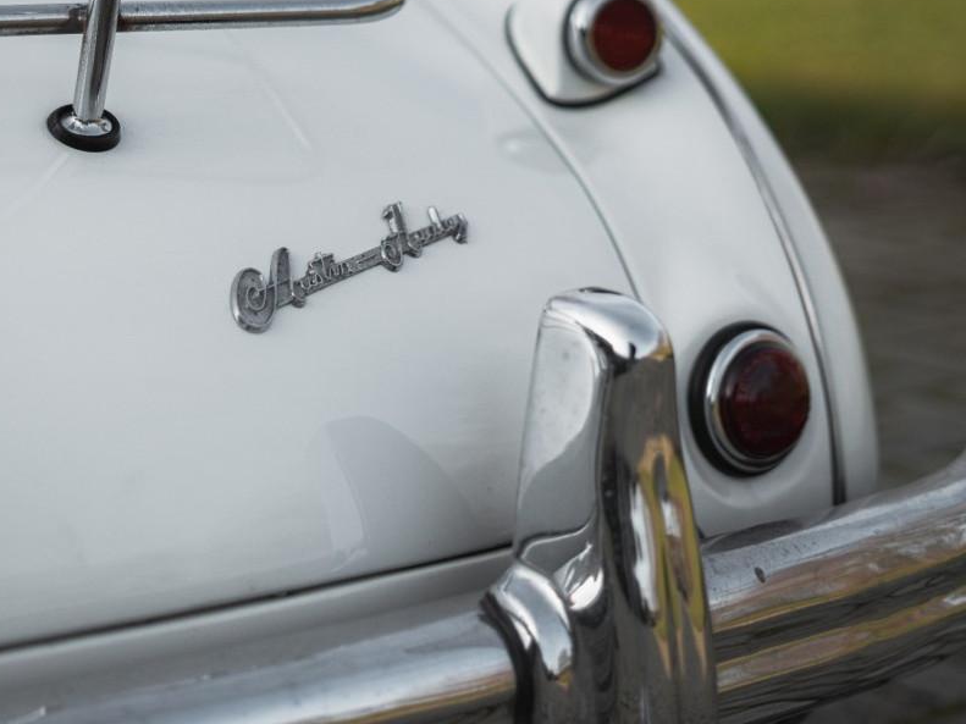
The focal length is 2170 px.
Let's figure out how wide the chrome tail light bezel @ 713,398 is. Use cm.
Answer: 7.7 cm.
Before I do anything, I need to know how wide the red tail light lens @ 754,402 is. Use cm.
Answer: 7.5 cm.
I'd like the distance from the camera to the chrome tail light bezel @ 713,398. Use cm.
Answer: 113.4 cm.
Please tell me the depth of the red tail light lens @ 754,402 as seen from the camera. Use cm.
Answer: 113.3 cm.
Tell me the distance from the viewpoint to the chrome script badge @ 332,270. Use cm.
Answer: 108.3 cm.
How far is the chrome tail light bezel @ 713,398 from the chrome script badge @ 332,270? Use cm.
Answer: 21.6 cm.
